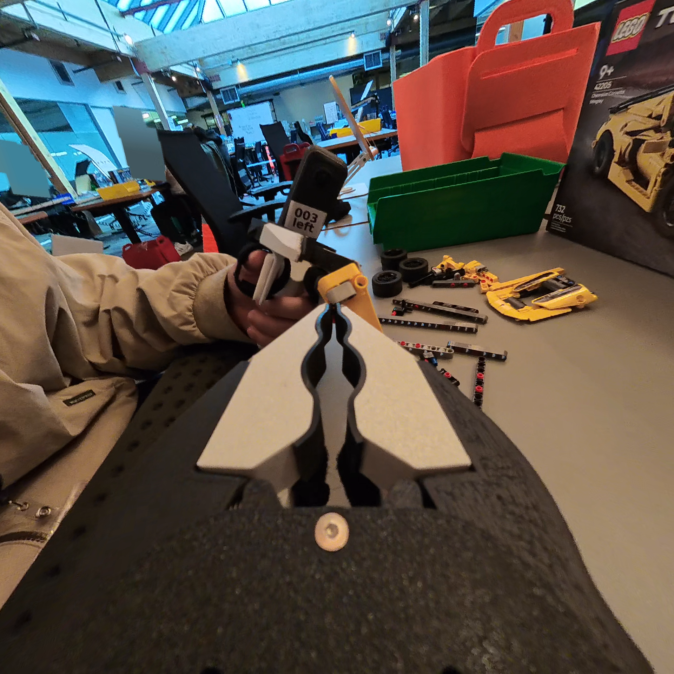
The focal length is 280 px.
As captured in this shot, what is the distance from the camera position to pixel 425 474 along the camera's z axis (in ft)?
0.207

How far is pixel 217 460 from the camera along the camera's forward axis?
6.5 centimetres

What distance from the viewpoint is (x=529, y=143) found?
1.945ft

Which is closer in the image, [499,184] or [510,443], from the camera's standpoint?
[510,443]

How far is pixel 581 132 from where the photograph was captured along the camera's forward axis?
39.3cm

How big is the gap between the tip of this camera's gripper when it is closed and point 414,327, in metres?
0.210

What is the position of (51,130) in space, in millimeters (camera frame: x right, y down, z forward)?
(-4658, -3364, 4613)

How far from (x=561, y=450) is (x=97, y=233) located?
17.928 ft

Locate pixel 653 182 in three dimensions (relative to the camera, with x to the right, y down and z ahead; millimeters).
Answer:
(363, -178, 325)

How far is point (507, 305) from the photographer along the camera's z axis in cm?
32.9

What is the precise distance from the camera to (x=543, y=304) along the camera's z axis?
31.0cm

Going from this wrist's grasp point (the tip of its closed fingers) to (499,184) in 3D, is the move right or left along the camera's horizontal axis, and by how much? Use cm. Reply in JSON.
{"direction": "right", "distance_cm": 24.9}

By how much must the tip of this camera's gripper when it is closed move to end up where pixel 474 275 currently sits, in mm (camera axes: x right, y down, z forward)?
(192, -71, 242)

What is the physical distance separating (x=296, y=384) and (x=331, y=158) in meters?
0.252

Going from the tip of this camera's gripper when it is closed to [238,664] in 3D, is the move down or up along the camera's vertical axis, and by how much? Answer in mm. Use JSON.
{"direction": "down", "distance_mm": 58}

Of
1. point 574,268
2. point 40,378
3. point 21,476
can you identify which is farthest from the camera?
point 574,268

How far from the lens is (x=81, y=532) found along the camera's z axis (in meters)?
0.189

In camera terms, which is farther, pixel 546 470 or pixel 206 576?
pixel 546 470

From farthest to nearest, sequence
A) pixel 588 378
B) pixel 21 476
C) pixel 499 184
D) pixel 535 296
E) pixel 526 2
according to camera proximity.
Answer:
pixel 526 2
pixel 499 184
pixel 535 296
pixel 21 476
pixel 588 378

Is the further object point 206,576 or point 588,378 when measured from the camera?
point 588,378

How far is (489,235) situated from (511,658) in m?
0.559

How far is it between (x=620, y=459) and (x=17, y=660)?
14.20 inches

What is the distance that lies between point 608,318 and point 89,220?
17.281 ft

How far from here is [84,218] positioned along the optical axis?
3580 millimetres

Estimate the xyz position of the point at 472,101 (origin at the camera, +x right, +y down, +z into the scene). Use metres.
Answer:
(0.259, -0.451, 0.541)

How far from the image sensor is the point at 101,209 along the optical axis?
3003 millimetres

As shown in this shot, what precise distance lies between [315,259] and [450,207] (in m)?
0.330
